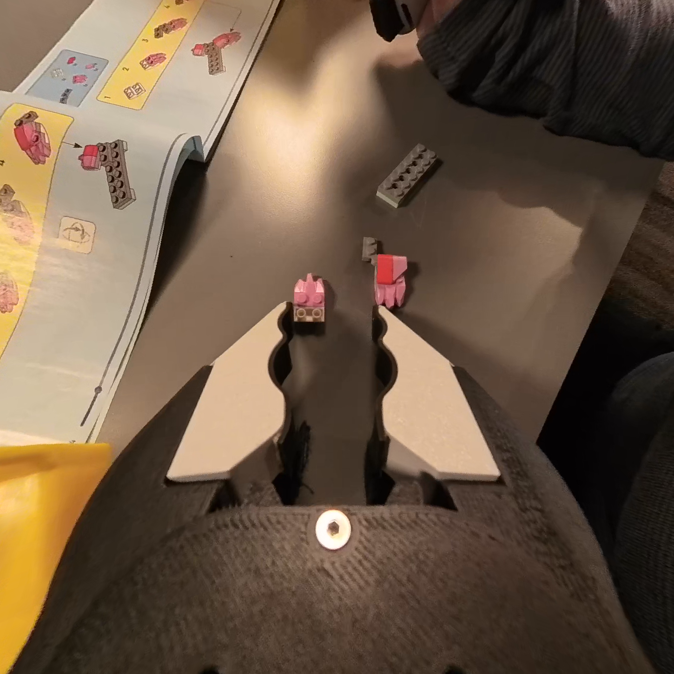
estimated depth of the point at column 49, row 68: 7 inches.
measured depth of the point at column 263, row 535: 2 inches.
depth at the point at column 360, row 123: 8 inches.
